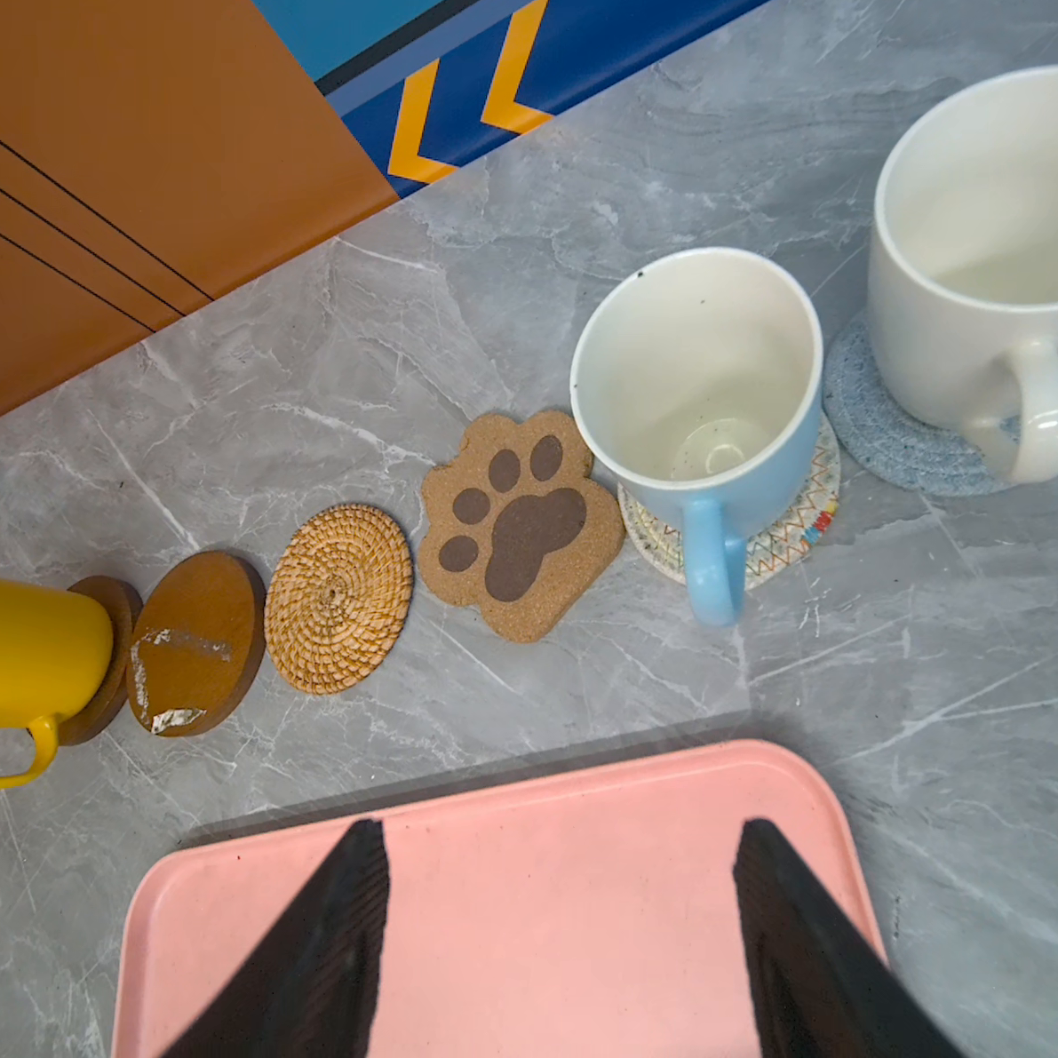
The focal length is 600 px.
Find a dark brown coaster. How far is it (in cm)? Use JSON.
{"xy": [196, 648], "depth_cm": 37.6}
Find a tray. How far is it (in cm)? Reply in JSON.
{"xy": [564, 941], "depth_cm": 25.7}
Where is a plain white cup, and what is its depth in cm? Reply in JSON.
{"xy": [1049, 186], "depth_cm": 20.5}
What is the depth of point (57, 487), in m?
0.508
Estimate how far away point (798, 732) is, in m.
0.251
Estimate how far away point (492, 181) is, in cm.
42.4
